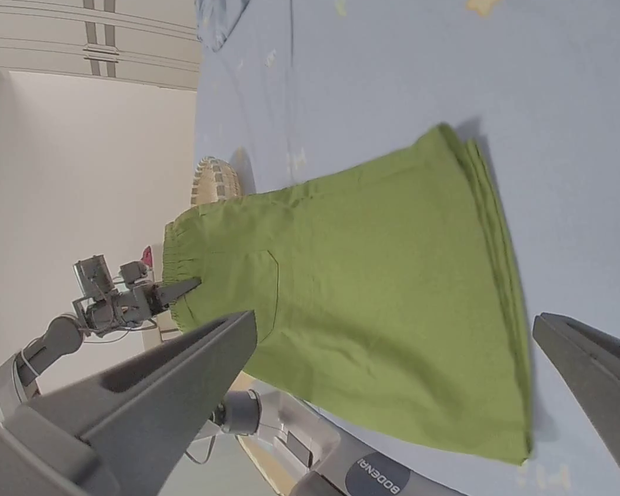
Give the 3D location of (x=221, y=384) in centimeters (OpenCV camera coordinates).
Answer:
(-2.6, 4.0, 8.9)

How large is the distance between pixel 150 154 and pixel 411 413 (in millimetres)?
3868

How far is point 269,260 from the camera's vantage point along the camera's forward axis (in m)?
0.45

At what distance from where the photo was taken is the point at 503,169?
17.9cm

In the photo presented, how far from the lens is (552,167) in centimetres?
14.8

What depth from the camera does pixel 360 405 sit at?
330 mm

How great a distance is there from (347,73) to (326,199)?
6.05 inches

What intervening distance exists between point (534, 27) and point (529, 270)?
0.569 ft

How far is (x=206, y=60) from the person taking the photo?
1.14 metres

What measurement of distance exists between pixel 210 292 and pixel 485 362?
0.39 metres

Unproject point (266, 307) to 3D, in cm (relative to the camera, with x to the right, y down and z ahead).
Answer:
(-6.1, 8.4, 44.6)

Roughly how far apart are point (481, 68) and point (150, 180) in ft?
12.68

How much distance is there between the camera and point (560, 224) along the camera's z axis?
5.92 inches

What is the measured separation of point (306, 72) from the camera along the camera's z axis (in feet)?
1.33

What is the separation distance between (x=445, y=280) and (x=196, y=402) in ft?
0.68

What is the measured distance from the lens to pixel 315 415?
479mm

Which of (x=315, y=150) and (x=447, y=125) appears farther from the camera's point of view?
(x=315, y=150)

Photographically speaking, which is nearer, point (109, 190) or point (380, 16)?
point (380, 16)

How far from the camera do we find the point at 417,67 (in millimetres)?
231

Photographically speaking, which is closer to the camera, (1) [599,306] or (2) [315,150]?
(1) [599,306]

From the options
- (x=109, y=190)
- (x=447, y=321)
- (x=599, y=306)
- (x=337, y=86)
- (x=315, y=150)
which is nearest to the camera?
(x=599, y=306)

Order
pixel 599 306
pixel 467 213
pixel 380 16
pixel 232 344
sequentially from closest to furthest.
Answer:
1. pixel 232 344
2. pixel 599 306
3. pixel 467 213
4. pixel 380 16

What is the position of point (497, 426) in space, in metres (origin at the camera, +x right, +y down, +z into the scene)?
(0.134, 0.149, 0.201)
